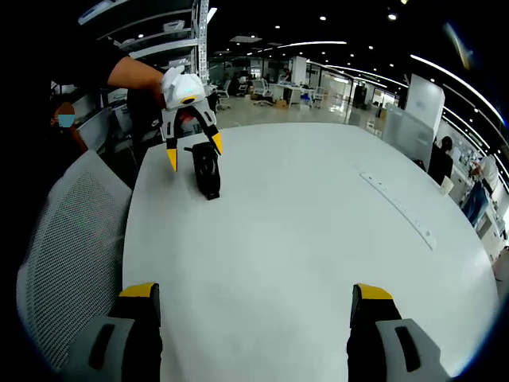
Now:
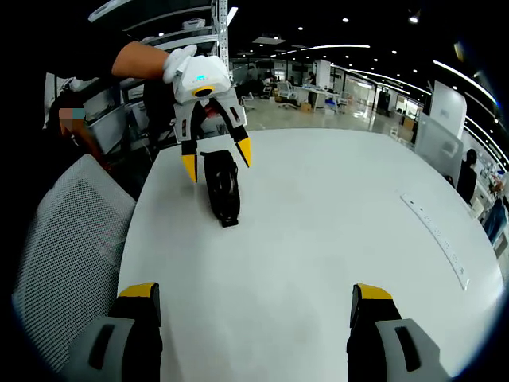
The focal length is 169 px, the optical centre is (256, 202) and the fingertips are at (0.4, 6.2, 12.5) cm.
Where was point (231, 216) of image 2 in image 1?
[214, 192]
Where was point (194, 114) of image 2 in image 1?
[176, 117]
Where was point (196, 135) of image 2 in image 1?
[177, 134]
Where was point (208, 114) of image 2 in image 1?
[186, 118]
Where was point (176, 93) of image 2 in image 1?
[169, 101]
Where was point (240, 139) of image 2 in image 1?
[213, 135]
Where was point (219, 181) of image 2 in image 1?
[204, 163]
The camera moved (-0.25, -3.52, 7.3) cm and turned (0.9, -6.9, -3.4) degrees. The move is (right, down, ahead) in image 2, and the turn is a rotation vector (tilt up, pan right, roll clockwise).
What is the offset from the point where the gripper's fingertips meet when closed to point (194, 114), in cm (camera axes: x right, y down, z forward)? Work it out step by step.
In image 1: (176, 117)
Lens distortion: too large to triangulate
Depth by eye ≈ 21.9 cm
Right of the camera ≈ -9.5 cm
Down from the camera ≈ -13.4 cm
From the fingertips = (right, down, depth) − fingertips = (-9.5, -13.4, 21.9) − (0.4, 6.2, 12.5) = (-9.9, -19.6, 9.4) cm
Is that point where the fingertips would close? no
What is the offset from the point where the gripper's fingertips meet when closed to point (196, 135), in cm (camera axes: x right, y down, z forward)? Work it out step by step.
In image 1: (177, 134)
Lens distortion: too large to triangulate
Depth by eye ≈ 23.4 cm
Right of the camera ≈ -9.4 cm
Down from the camera ≈ -10.3 cm
From the fingertips = (right, down, depth) − fingertips = (-9.4, -10.3, 23.4) − (0.4, 6.2, 12.5) = (-9.8, -16.5, 10.9) cm
Is that point where the fingertips would close? no
